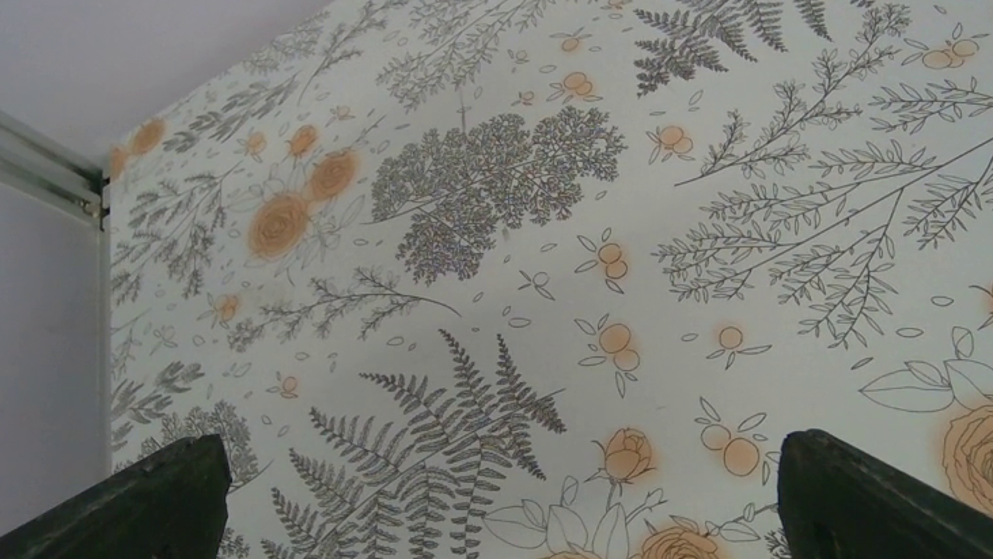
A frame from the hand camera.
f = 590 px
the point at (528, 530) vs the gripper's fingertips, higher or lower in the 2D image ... lower
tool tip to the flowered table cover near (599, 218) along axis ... 16.8 cm
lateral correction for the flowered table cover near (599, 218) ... right 4.4 cm
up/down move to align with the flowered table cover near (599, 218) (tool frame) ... down 2.3 cm
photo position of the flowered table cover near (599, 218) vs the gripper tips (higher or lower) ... higher
